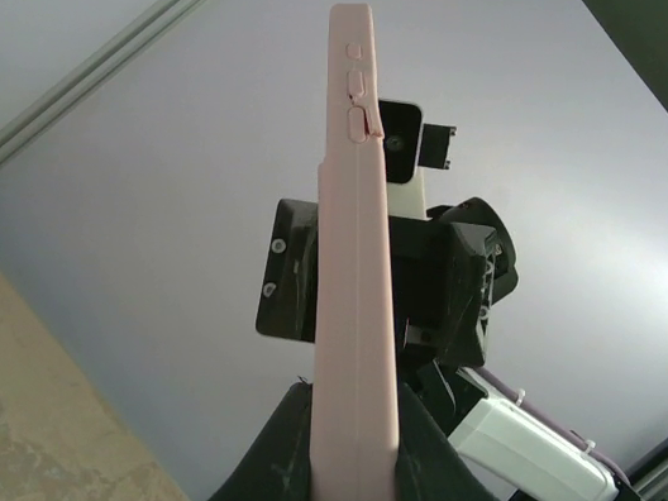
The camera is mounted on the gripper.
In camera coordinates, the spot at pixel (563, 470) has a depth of 39 cm.
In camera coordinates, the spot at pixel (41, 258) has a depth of 76 cm.
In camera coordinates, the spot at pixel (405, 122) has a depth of 25 cm.
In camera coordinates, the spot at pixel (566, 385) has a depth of 78 cm.
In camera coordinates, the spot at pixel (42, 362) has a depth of 64 cm.
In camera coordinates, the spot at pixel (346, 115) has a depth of 11 cm.
